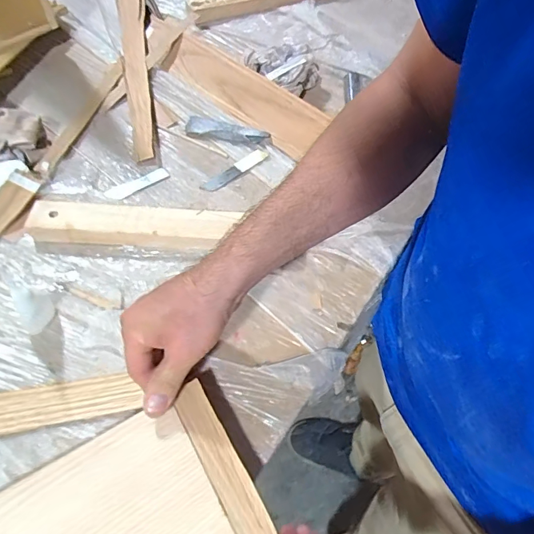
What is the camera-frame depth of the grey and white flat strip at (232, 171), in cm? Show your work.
Opposite edges: (205, 190), (266, 150)
True span parallel to the image plane ≈ 9.8 cm
Span in the image = √((266 − 205)² + (190 − 150)²) = 73 px
Focal length ≈ 430 px
Depth = focal length × true span / span in the image = 430 × 9.8 / 73 = 57.7 cm
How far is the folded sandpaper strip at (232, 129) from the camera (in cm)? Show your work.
Opposite edges: (185, 125), (270, 138)
True span parallel to the image plane ≈ 12.1 cm
Span in the image = √((270 − 185)² + (138 − 125)²) = 86 px
Depth = focal length × true span / span in the image = 430 × 12.1 / 86 = 60.5 cm
